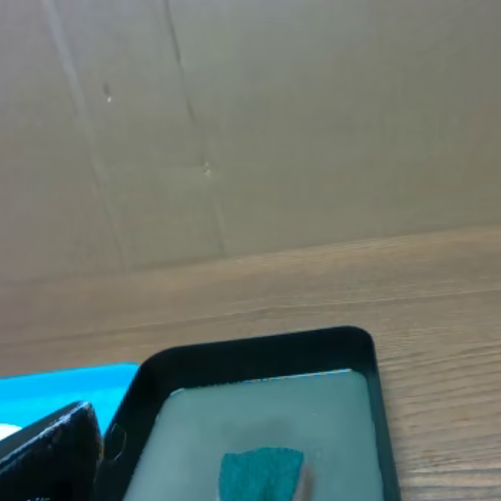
### Measured only along the gripper's pointing direction, how far away from the fingertips is the black tray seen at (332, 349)?
24.2cm.

### find the forward offset of the sponge from the fingertips along the gripper's axis
Around 12.0cm to go.

### Looking at the wrist camera feed, what's the up/down separation between the sponge and the gripper's pointing line?
Jog 15.5cm down.

